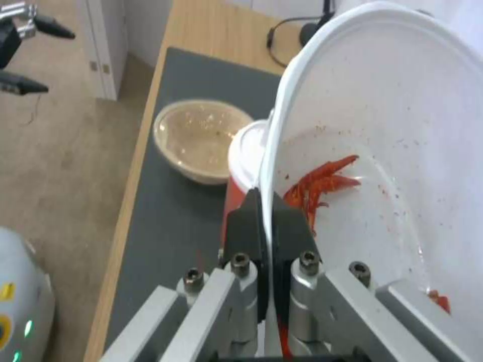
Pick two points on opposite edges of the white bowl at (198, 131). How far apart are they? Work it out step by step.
Actual size ≈ 15.3 cm
Opposite edges: (181, 173), (212, 100)
Size in the image = √((212 − 181)² + (173 − 100)²) = 79 px
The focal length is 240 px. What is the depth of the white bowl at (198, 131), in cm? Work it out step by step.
Distance = focal length × actual size / size in the image = 240 × 15.3 / 79 = 46.5 cm
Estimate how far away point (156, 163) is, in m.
0.496
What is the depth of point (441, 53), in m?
0.167
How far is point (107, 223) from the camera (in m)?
1.174
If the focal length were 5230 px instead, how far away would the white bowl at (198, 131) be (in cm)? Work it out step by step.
Distance = focal length × actual size / size in the image = 5230 × 15.3 / 79 = 1012.9 cm
